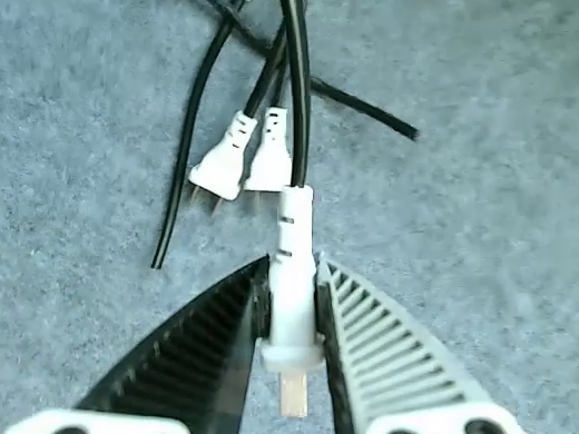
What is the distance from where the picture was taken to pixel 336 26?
0.227 meters

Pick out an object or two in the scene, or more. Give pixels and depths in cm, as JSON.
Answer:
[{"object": "white plug", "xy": [288, 325], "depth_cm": 12.6}]

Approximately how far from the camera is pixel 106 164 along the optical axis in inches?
9.51

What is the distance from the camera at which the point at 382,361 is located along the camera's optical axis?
9.3cm

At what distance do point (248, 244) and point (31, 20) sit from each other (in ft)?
0.460

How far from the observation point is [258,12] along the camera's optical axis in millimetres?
225

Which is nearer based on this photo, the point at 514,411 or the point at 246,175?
the point at 246,175

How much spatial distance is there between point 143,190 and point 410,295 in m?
0.146

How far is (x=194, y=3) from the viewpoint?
0.223 metres

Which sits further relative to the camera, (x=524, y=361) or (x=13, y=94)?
(x=524, y=361)

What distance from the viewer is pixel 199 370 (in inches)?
3.67

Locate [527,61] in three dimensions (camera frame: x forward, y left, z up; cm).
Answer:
(23.4, -11.2, 7.3)

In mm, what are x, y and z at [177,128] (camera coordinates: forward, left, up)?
(238, 53, 42)

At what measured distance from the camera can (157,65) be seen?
9.05 inches

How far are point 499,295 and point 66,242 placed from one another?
0.224m

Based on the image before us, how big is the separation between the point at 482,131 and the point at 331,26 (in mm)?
89

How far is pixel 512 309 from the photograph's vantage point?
0.886 feet
